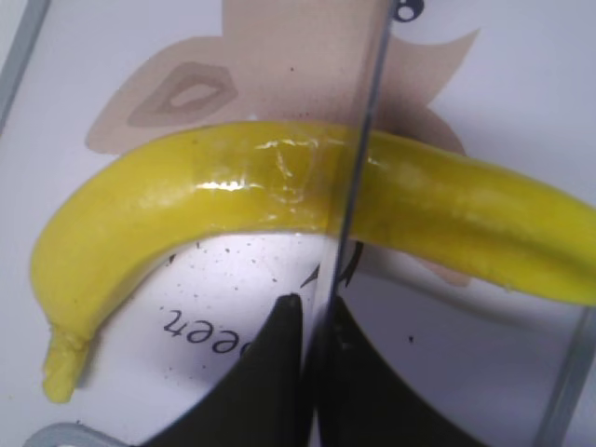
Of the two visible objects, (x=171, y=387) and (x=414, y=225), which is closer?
(x=414, y=225)

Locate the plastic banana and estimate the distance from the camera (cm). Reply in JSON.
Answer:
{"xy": [280, 191], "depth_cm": 12.0}

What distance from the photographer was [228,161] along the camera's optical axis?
0.121 meters

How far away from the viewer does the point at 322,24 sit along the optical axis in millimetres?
154

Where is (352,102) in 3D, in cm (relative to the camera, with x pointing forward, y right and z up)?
(15.3, 1.8, 3.5)

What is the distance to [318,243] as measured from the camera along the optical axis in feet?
0.502

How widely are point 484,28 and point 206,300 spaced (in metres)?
0.129

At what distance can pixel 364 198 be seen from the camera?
119 mm

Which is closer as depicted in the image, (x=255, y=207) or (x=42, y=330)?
(x=255, y=207)

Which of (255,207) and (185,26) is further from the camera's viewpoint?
(185,26)

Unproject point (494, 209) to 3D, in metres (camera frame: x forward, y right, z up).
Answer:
(0.119, 0.050, -0.001)

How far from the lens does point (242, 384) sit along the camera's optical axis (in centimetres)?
7.8

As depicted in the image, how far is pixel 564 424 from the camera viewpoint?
6.02 inches

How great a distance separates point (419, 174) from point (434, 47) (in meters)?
0.057

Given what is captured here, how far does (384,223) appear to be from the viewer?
12.2 cm

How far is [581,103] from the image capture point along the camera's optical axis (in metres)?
0.150

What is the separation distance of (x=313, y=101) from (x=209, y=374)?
0.322 feet

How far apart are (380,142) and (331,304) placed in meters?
0.044
